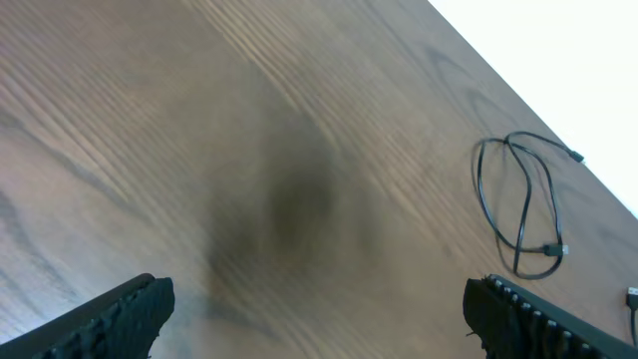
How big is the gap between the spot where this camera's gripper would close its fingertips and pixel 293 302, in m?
0.203

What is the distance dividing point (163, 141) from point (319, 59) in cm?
20.6

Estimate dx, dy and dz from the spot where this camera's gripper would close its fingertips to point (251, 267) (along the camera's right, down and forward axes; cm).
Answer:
(-5.9, 4.2, 18.4)

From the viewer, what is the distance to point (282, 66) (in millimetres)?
365

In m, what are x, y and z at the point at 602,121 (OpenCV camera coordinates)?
(0.441, -0.092, 0.502)

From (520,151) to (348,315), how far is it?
0.383 meters

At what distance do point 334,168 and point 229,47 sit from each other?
6.74 inches

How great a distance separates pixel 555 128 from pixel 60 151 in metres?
0.678

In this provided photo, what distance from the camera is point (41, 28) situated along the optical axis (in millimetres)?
275

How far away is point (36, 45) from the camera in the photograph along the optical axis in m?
0.268

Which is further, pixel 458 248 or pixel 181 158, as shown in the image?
pixel 458 248

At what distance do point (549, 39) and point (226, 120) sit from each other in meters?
0.480

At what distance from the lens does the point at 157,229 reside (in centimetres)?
25.9

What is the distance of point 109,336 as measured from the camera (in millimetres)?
73

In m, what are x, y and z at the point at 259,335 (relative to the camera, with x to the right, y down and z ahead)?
(-0.051, 0.127, 0.264)

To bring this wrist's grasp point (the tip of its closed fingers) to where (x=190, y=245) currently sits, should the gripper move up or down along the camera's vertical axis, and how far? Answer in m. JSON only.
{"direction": "down", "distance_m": 0.020}

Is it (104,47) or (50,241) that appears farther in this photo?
(104,47)

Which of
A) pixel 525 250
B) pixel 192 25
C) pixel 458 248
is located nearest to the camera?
pixel 192 25

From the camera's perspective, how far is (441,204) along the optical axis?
1.285 ft

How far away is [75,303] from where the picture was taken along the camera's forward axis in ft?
0.732

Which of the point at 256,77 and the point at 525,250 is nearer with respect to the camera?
the point at 256,77

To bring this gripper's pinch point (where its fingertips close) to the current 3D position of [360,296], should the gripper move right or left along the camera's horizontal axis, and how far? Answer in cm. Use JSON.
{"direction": "right", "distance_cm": 3.8}

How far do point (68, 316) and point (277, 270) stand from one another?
227mm

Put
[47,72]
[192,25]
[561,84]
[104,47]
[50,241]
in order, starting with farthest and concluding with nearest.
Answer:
[561,84] > [192,25] > [104,47] > [47,72] > [50,241]

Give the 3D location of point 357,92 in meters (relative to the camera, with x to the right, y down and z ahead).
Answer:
(0.044, -0.108, 0.398)

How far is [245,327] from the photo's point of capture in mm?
262

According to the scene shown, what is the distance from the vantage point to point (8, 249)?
0.219m
